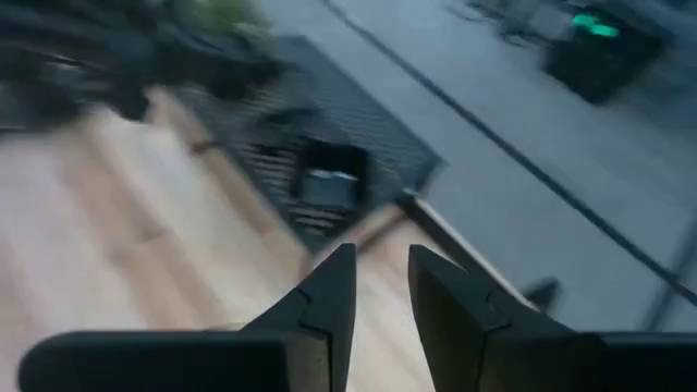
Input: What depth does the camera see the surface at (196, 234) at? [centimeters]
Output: 52.7 centimeters
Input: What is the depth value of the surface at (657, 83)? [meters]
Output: 2.685 meters
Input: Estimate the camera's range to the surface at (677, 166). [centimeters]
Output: 221.1 centimeters
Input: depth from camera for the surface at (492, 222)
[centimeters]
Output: 169.6 centimeters
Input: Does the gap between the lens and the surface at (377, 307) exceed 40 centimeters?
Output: yes
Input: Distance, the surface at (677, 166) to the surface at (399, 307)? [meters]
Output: 2.639 meters
